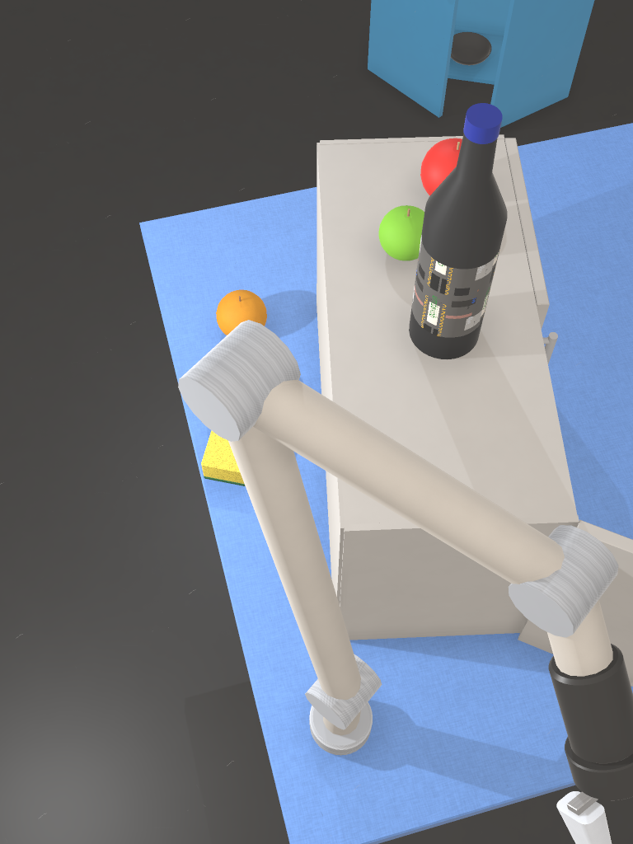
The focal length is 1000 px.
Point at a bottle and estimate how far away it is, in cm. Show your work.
Pixel: (460, 245)
Edge pixels: (422, 222), (501, 239)
Size in pixels = √((501 − 422)² + (239 − 222)²) = 81 px
Actual size ≈ 7.4 cm
Distance from the camera = focal length × actual size / size in pixels = 1000 × 7.4 / 81 = 91.4 cm
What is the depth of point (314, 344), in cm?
147.3
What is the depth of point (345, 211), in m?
1.17
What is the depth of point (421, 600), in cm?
113.4
